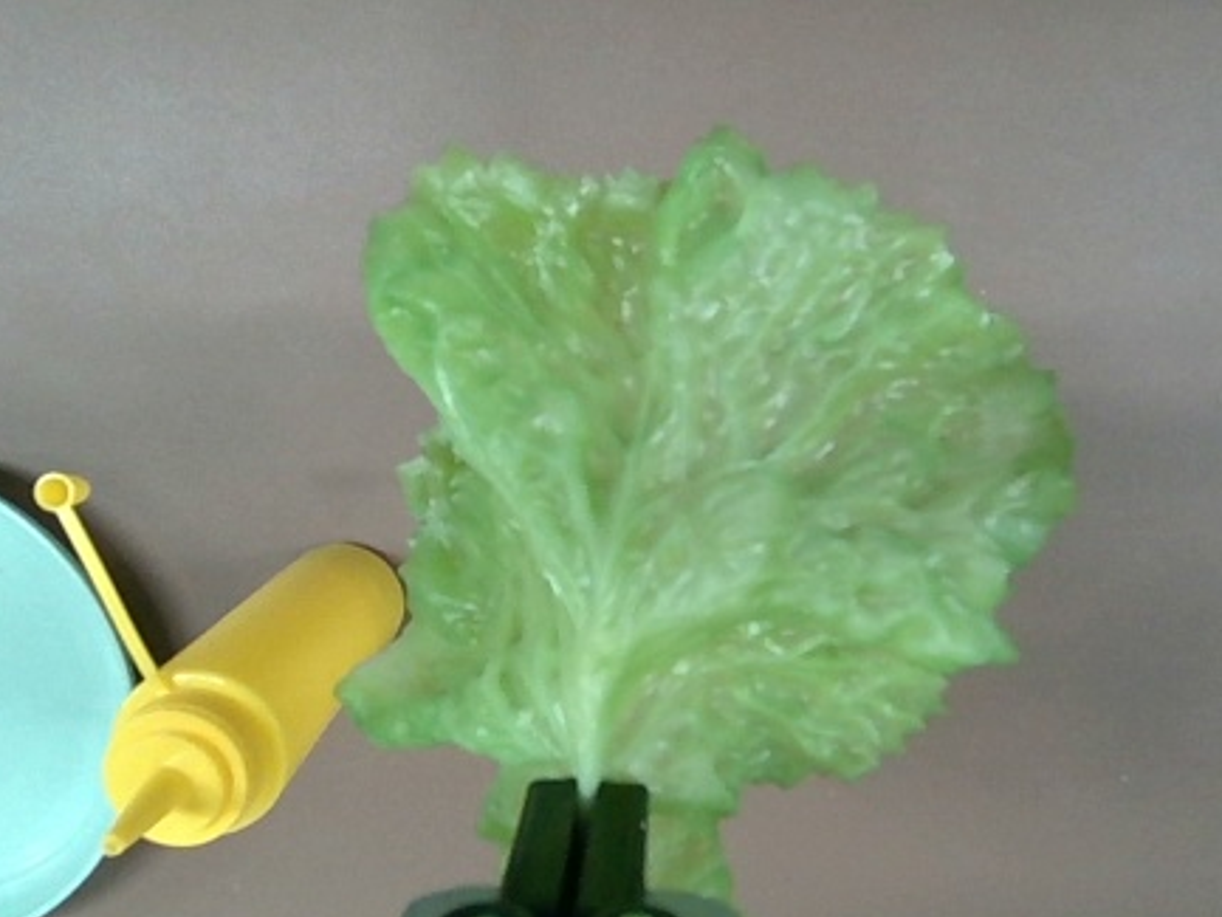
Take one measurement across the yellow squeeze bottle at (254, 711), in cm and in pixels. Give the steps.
True span ≈ 4.4 cm
Edges: (175, 655), (306, 749)
Span in pixels = √((306 − 175)² + (749 − 655)²) = 161 px
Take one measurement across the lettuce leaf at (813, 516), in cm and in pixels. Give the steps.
True span ≈ 9.7 cm
Edges: (406, 495), (1049, 529)
Span in pixels = √((1049 − 406)² + (529 − 495)²) = 644 px
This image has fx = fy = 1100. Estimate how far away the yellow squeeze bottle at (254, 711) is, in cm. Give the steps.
Distance from the camera = focal length × true span ÷ span in pixels = 1100 × 4.4 ÷ 161 = 30.1 cm
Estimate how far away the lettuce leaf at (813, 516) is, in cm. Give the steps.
Distance from the camera = focal length × true span ÷ span in pixels = 1100 × 9.7 ÷ 644 = 16.6 cm
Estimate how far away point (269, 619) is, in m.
0.334
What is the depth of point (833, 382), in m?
0.162
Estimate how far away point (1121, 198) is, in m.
0.397
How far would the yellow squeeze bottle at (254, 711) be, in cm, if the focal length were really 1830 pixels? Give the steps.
Distance from the camera = focal length × true span ÷ span in pixels = 1830 × 4.4 ÷ 161 = 50.0 cm
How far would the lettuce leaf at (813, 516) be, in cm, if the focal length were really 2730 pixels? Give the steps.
Distance from the camera = focal length × true span ÷ span in pixels = 2730 × 9.7 ÷ 644 = 41.1 cm
